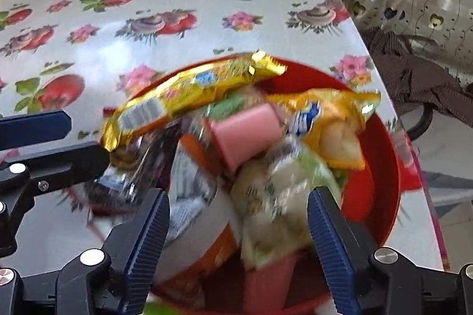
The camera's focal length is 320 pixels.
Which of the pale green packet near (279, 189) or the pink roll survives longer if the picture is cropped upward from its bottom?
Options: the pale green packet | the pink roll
the pink roll
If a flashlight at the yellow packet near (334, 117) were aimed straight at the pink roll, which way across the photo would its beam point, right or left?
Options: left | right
left
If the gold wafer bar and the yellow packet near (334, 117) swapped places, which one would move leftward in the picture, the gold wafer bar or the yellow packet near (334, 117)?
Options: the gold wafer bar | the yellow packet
the yellow packet
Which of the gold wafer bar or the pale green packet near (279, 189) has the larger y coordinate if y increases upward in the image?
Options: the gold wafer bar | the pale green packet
the gold wafer bar
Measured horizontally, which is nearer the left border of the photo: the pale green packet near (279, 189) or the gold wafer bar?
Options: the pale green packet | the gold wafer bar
the gold wafer bar
